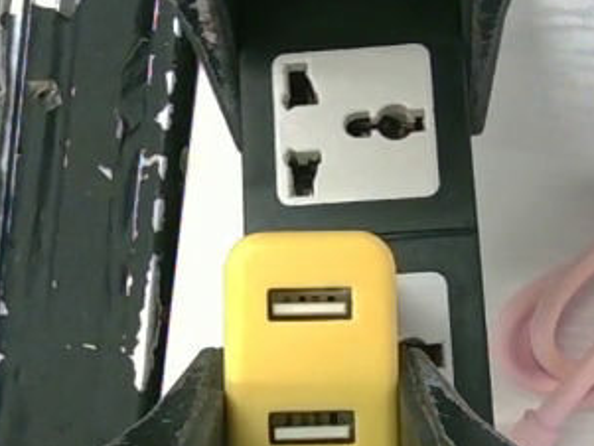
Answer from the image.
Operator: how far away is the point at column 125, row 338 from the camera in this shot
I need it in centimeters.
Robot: Its depth is about 30.0 centimeters.
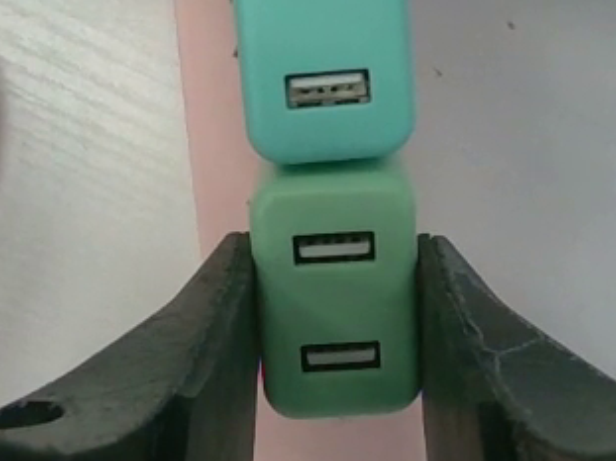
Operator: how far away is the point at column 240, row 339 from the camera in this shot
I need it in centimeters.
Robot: Its depth is about 10.0 centimeters.
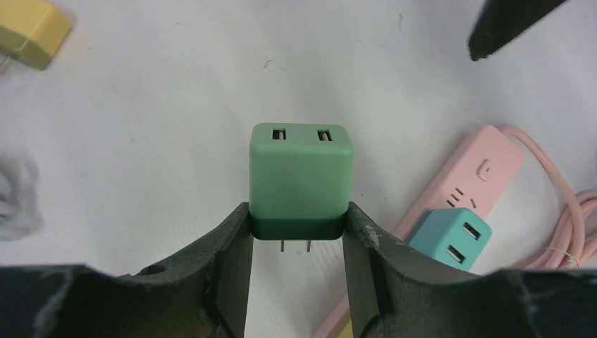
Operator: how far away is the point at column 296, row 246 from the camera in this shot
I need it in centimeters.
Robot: Its depth is about 23.9 centimeters.
